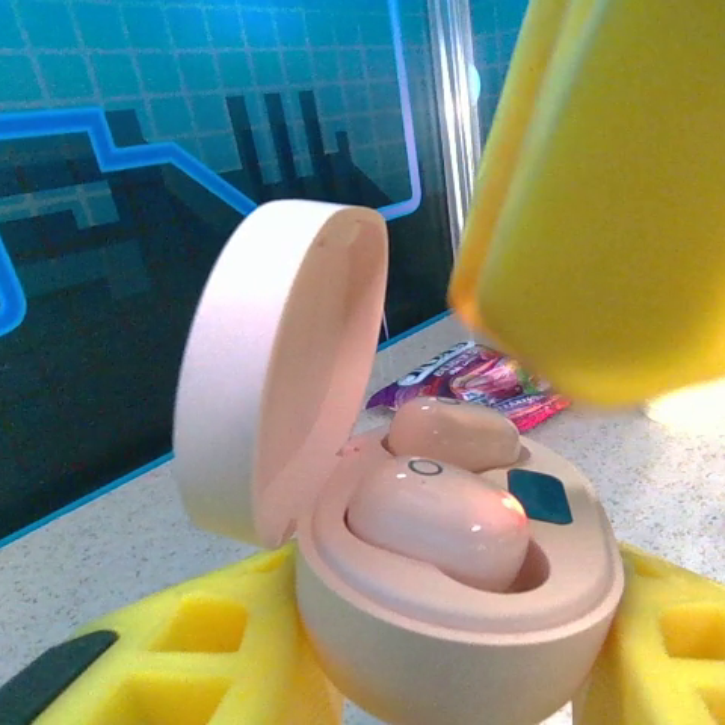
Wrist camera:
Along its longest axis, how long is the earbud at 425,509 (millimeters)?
20 mm.
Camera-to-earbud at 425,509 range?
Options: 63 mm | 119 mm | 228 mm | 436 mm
63 mm
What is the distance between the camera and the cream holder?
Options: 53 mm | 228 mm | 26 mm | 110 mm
53 mm
